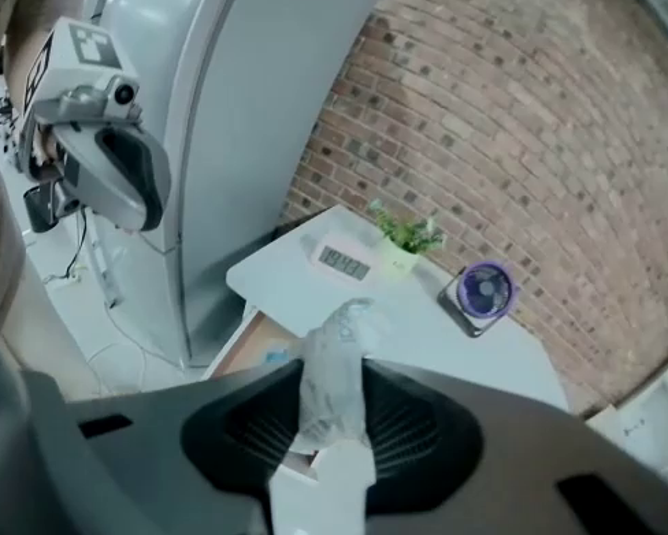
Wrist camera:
In the actual world, point (338, 416) is how far from point (270, 378)?
=> 3.5 cm
what depth is point (267, 207) at
=> 71.7 cm
From the camera, how far is point (166, 215)?
=> 31.8 cm
Is the gap between the camera and point (338, 416) smaller than 4 cm? Reply YES or NO.
=> NO
Camera-to-point (323, 382) range?
=> 8.9 cm
Farther one, point (252, 329) or point (221, 337)?
=> Point (221, 337)
Compute the depth of point (270, 378) in camera coordinates.
=> 7.8 cm
